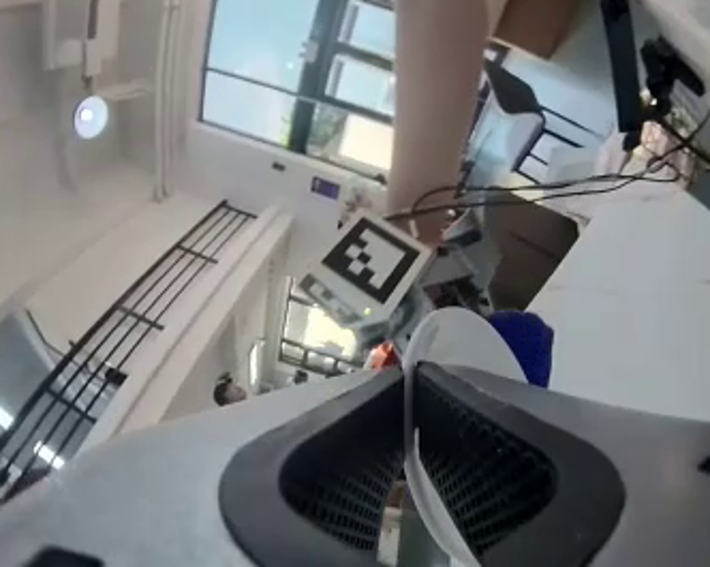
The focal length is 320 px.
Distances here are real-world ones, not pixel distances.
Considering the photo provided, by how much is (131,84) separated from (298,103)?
2.65 meters

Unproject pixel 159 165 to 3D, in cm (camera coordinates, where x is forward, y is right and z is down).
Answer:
(493.1, -338.4, -183.2)

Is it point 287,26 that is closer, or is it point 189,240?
point 287,26

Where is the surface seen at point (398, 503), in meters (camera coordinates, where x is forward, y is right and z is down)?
(2.993, 0.363, 2.170)

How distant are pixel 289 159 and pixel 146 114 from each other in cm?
270.2

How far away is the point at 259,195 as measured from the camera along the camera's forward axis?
5.39 meters

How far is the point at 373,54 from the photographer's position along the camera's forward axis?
3.78 m

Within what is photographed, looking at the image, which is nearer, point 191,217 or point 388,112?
point 388,112

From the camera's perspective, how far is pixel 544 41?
231.9 centimetres

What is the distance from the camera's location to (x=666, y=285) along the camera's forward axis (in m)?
0.29

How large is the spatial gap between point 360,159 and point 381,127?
64.1 centimetres

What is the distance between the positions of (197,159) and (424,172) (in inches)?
237.39

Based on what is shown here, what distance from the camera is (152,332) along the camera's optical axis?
3.67 metres

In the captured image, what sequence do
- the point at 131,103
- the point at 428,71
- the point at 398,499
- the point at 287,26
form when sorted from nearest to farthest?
the point at 428,71 → the point at 398,499 → the point at 287,26 → the point at 131,103

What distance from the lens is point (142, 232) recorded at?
15.560 feet

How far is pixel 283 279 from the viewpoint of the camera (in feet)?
21.12

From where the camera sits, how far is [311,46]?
3.83m
